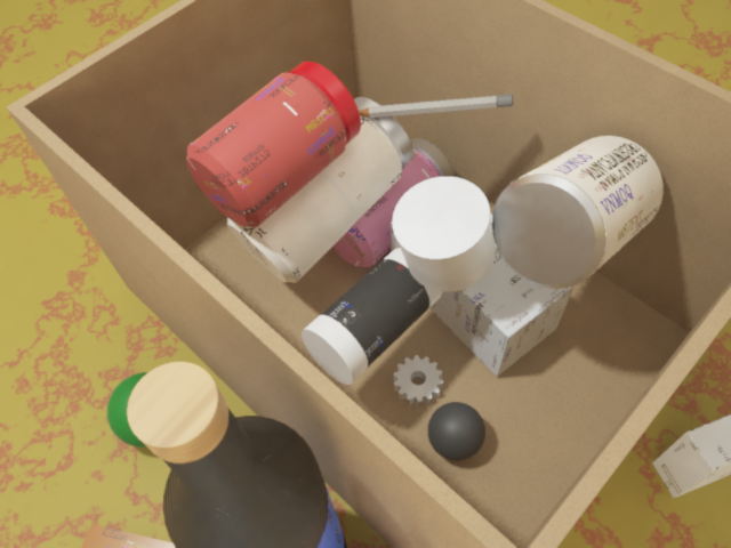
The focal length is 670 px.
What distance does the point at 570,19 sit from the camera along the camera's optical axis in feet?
1.439

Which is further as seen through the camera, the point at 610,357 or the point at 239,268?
the point at 239,268

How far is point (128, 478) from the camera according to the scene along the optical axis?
0.512 metres

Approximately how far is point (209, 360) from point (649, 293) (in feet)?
1.195

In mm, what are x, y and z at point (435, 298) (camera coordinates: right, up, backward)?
(50, -17, -473)

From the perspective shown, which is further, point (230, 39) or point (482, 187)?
point (482, 187)

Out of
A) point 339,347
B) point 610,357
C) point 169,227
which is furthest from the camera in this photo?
point 169,227

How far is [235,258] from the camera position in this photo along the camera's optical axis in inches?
24.12

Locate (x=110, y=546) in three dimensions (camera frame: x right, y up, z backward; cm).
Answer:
(-18.6, -19.8, -48.5)

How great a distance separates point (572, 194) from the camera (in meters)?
0.383

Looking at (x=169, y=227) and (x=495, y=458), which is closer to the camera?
(x=495, y=458)

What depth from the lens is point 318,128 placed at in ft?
1.421

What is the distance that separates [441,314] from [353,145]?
6.35 inches

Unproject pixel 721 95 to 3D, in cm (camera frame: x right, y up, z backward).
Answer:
(21.1, 10.6, -39.6)

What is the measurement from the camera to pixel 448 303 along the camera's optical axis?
0.532 meters

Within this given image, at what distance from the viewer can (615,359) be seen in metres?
0.543

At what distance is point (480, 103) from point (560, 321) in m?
0.201

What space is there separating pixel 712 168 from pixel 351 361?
265 millimetres

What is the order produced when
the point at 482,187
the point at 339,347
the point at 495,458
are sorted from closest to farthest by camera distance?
1. the point at 339,347
2. the point at 495,458
3. the point at 482,187

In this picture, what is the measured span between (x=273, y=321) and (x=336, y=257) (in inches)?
3.29

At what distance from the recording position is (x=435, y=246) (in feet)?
1.348

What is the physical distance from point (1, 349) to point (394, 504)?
40.2 cm

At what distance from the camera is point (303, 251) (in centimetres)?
48.7
